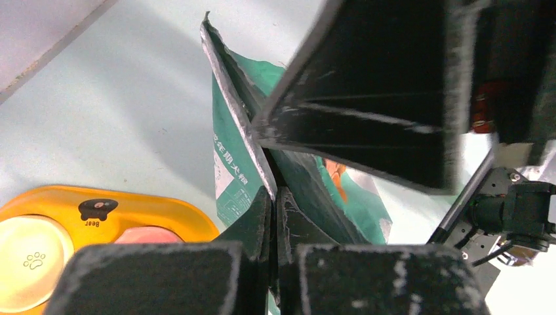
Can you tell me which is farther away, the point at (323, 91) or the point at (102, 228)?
point at (102, 228)
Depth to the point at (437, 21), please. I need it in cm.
6.7
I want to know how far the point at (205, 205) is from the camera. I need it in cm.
46.6
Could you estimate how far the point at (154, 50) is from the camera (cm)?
50.7
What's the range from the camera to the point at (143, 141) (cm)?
47.8
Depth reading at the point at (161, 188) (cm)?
46.7
